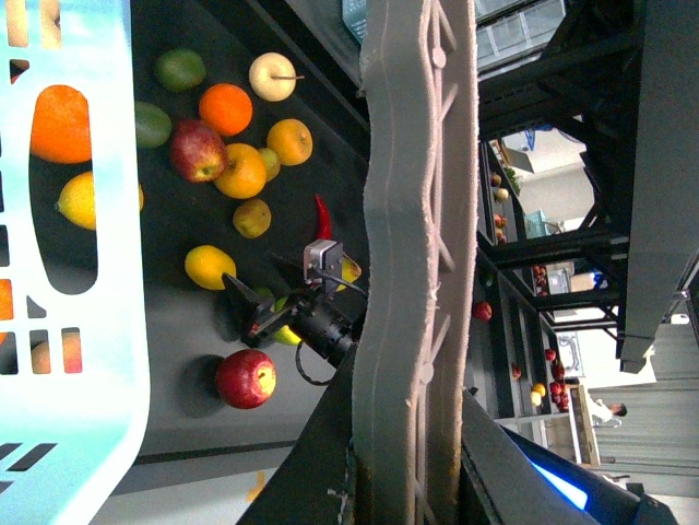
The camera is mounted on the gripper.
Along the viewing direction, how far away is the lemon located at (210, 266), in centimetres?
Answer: Around 57.9cm
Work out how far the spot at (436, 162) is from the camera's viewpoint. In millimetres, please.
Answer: Around 70mm
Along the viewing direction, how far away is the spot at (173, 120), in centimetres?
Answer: Around 61.3cm
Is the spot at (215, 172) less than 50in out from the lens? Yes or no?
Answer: Yes
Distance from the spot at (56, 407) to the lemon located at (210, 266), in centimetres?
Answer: Around 37.3cm
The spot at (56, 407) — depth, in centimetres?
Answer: Around 21.6cm
